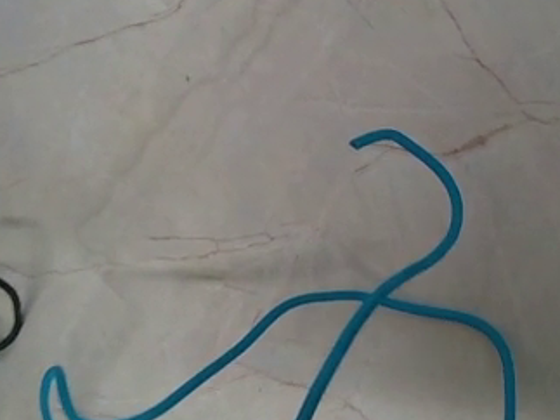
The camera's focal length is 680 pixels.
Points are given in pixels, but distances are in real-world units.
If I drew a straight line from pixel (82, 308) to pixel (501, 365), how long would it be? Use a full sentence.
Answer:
The distance from pixel (82, 308) to pixel (501, 365) is 9.7cm.
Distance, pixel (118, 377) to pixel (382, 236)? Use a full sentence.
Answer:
The segment joining pixel (118, 377) and pixel (382, 236) has a length of 7.1cm.
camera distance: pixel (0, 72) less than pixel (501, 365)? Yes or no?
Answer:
no
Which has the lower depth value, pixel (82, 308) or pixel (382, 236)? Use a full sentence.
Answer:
Of pixel (82, 308) and pixel (382, 236), the camera is closer to pixel (382, 236).
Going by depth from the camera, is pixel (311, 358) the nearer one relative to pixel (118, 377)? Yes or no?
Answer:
yes
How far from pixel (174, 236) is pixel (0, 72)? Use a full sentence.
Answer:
The straight-line distance between pixel (0, 72) and pixel (174, 236) is 6.5cm.
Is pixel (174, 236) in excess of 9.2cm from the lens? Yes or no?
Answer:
yes
